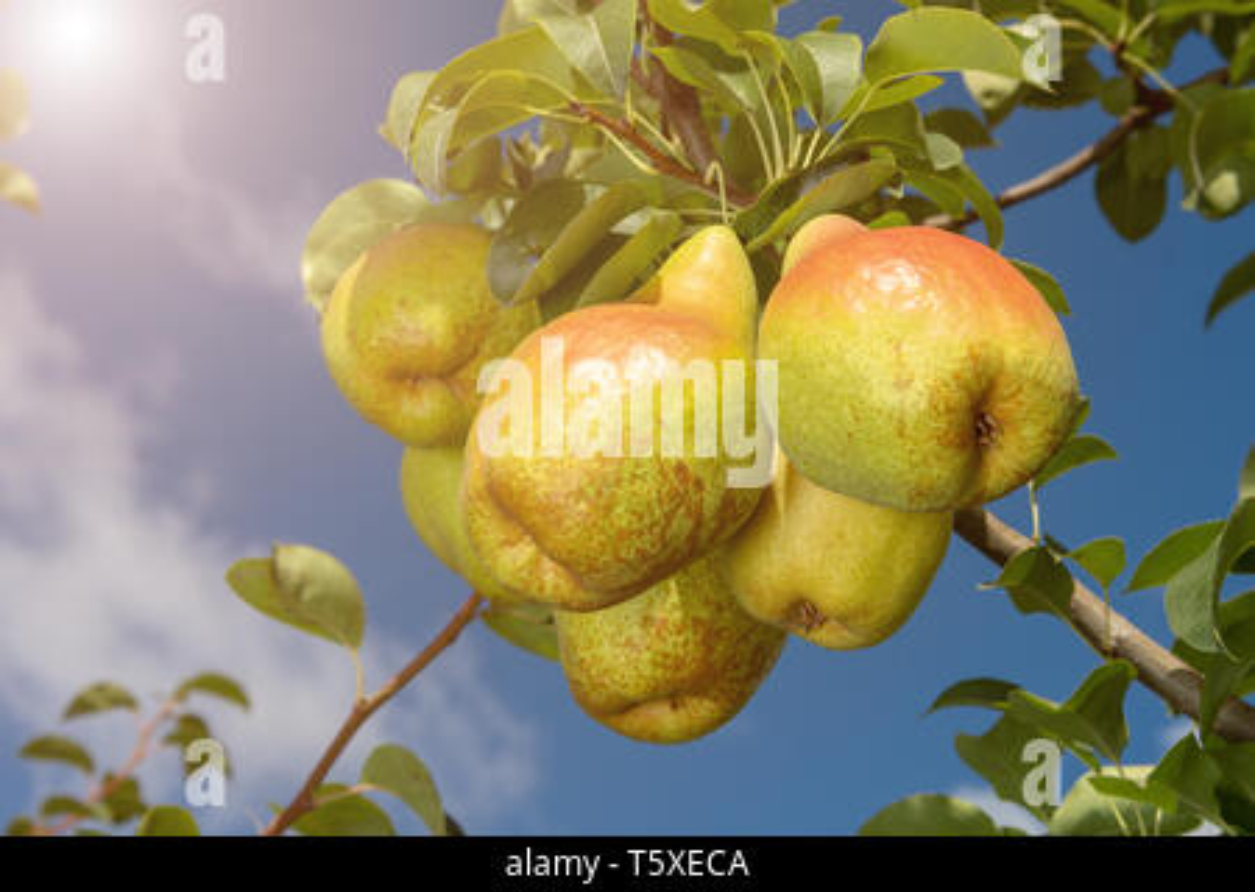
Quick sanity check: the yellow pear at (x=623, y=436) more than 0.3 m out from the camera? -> yes
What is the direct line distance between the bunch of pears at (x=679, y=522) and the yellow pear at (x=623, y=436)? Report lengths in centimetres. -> 2.4 cm
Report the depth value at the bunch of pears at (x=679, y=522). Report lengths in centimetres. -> 39.3 cm
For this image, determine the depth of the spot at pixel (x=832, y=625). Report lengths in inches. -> 17.7 in
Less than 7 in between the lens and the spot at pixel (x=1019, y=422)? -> no
